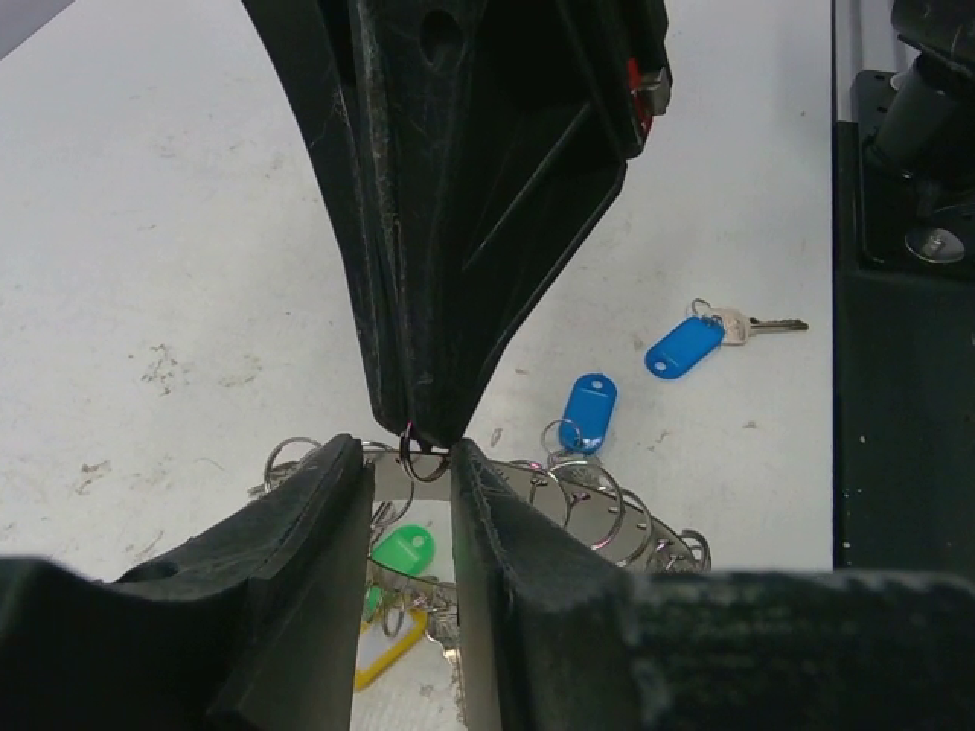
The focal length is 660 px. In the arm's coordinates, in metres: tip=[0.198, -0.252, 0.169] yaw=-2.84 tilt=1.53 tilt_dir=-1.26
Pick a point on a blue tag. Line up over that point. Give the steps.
Blue tag: pixel (689, 343)
Spot straight below the gripper: (404, 448)
Offset right in the image: about 0.130 m
Offset up in the image: about 0.149 m
Image right, in the arm's axes = (cos(yaw), sin(yaw)) = (cos(-2.84), sin(-2.84)) = (-0.955, -0.297)
Image up, in the arm's axes = (-sin(yaw), cos(yaw)) = (0.297, -0.955)
Move = offset right * image right + offset up * image up = 0.130 * (-0.955, -0.297) + 0.149 * (0.297, -0.955) = (-0.080, -0.181) m
Target = tip + move = (0.198, -0.252) + (-0.080, -0.181) = (0.118, -0.433) m
Distance to move = sqrt((-0.080)^2 + (-0.181)^2) = 0.198 m
Lined up before the move (within 0.02 m)? 0.198 >= 0.02, so no
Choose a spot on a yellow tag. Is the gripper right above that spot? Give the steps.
Yellow tag: pixel (384, 648)
Spot straight below the gripper: (404, 448)
Offset right in the image: about -0.026 m
Offset up in the image: about -0.002 m
Image right, in the arm's axes = (cos(yaw), sin(yaw)) = (cos(-2.84), sin(-2.84)) = (-0.955, -0.297)
Image up, in the arm's axes = (-sin(yaw), cos(yaw)) = (0.297, -0.955)
Move = offset right * image right + offset up * image up = -0.026 * (-0.955, -0.297) + (-0.002) * (0.297, -0.955) = (0.024, 0.010) m
Target = tip + move = (0.198, -0.252) + (0.024, 0.010) = (0.222, -0.242) m
Distance to move = sqrt(0.024^2 + 0.010^2) = 0.026 m
Lined up (within 0.02 m)? 0.026 >= 0.02, so no
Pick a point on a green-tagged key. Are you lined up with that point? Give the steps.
Green-tagged key: pixel (405, 552)
Spot straight below the gripper: (404, 448)
Offset right in the image: about -0.017 m
Offset up in the image: about 0.038 m, after correcting for the viewing angle (in raw pixels, the point is below the landing spot)
Image right, in the arm's axes = (cos(yaw), sin(yaw)) = (cos(-2.84), sin(-2.84)) = (-0.955, -0.297)
Image up, in the arm's axes = (-sin(yaw), cos(yaw)) = (0.297, -0.955)
Move = offset right * image right + offset up * image up = -0.017 * (-0.955, -0.297) + 0.038 * (0.297, -0.955) = (0.028, -0.031) m
Target = tip + move = (0.198, -0.252) + (0.028, -0.031) = (0.226, -0.283) m
Distance to move = sqrt(0.028^2 + (-0.031)^2) = 0.042 m
Lined up (within 0.02 m)? 0.042 >= 0.02, so no
